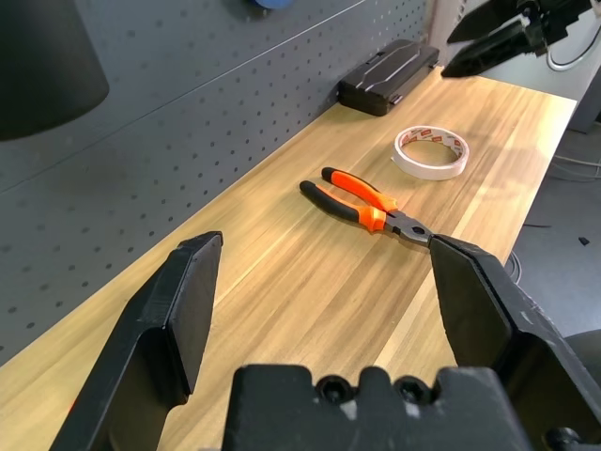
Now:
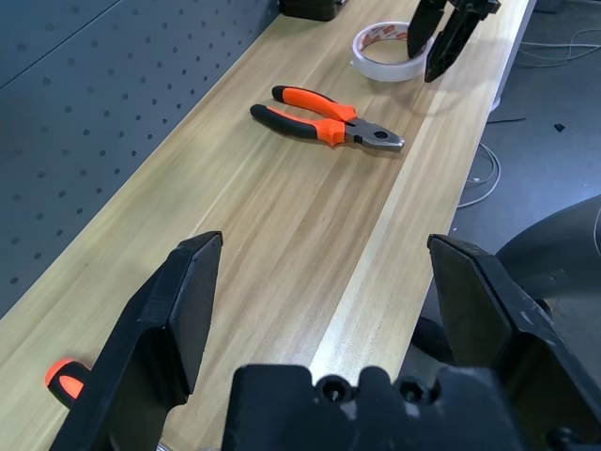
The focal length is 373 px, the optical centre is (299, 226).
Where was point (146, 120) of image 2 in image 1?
[205, 178]
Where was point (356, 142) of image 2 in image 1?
[394, 232]
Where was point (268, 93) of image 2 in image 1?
[317, 172]
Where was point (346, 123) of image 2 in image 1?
[387, 213]
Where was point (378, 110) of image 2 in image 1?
[417, 206]
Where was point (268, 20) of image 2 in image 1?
[326, 106]
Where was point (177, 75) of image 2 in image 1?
[240, 143]
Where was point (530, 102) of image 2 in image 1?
[556, 212]
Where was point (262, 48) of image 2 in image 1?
[317, 130]
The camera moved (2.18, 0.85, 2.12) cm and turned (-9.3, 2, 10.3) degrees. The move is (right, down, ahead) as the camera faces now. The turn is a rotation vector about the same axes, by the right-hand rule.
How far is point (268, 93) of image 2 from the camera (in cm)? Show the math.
Same point in image 1: (317, 172)
Lens distortion: small
Without the rotation = (317, 172) rotated by (9.3, -2, -10.3) degrees = (289, 107)
Shift in x = 289 - 268 = 21 px
Pixels from centre = 289 - 299 = -10 px
Depth = (focal length * move right - pixels from centre * move ahead) / shift = (373 * 2.18 - (-10) * 2.12) / 21 = (813.14 - (-21.2)) / 21 = 834.34 / 21 = 39.7 cm
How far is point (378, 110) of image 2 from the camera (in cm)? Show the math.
Same point in image 1: (417, 206)
Lens distortion: small
Without the rotation = (417, 206) rotated by (9.3, -2, -10.3) degrees = (395, 125)
Shift in x = 395 - 378 = 17 px
Pixels from centre = 395 - 299 = 96 px
Depth = (focal length * move right - pixels from centre * move ahead) / shift = (373 * 2.18 - 96 * 2.12) / 17 = (813.14 - 203.52) / 17 = 609.62 / 17 = 35.9 cm
